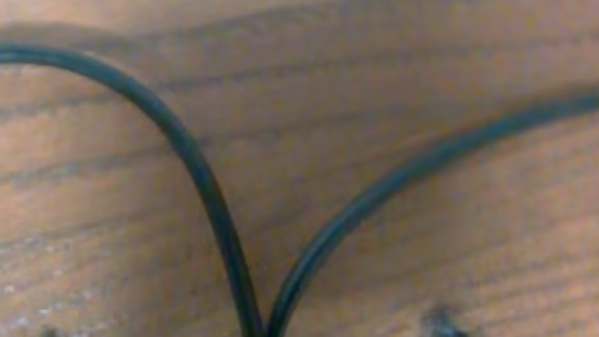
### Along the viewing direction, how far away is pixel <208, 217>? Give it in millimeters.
Seen from the camera, pixel <208, 217> lies at a depth of 137 millimeters.

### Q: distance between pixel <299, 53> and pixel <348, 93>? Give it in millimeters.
The distance of pixel <299, 53> from pixel <348, 93> is about 15 millimeters.

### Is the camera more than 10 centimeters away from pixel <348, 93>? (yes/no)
Yes.

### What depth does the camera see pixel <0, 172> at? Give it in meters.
Along the camera's viewing axis, pixel <0, 172> is 0.134 meters out.

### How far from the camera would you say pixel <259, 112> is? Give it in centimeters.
The camera is separated from pixel <259, 112> by 14.2 centimeters.

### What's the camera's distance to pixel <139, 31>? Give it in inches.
The z-distance from the camera to pixel <139, 31> is 5.6 inches.

